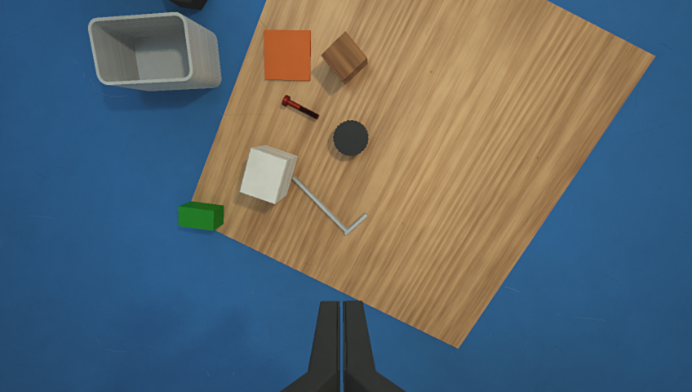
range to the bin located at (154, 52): 333 mm.
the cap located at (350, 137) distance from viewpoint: 318 mm.
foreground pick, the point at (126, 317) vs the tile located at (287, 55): The tile located at (287, 55).
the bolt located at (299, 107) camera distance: 324 mm.
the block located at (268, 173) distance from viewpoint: 305 mm.
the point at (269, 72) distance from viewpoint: 325 mm.
